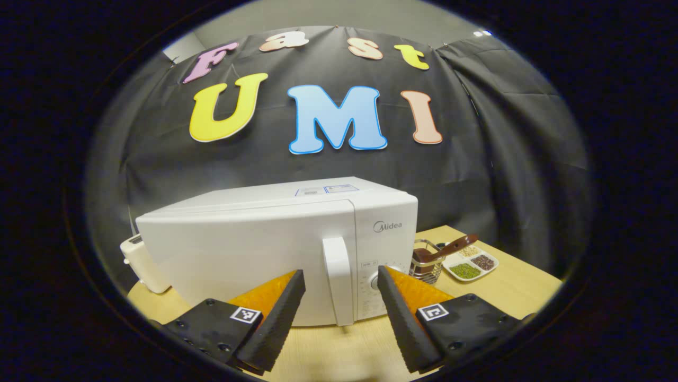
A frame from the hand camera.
I want to know how far the spot at pixel column 302, row 67 is from the divided dish near column 471, row 264.
a. 8.855 metres
b. 2.060 metres
c. 0.993 metres
d. 4.271 metres
c
I want to know how far the white microwave oven near column 275, row 249 is from the spot at pixel column 297, row 94.
a. 0.614 metres
b. 0.989 metres
a
I want to know how far the spot at pixel column 308, row 163 is from the spot at pixel column 426, row 182.
a. 0.471 metres
b. 0.131 metres
c. 0.248 metres
a
I want to know how far the spot at pixel column 477, row 252 is from the spot at pixel column 444, row 98.
a. 0.386 metres
b. 4.108 metres
c. 1.868 metres
d. 0.849 metres
d
Out of the white microwave oven near column 275, row 249 and the divided dish near column 471, row 264, which one is the farther away?
a. the divided dish
b. the white microwave oven
a
Depth estimate for the spot at pixel column 444, row 98, please.
a. 1.080 metres
b. 0.645 metres
b
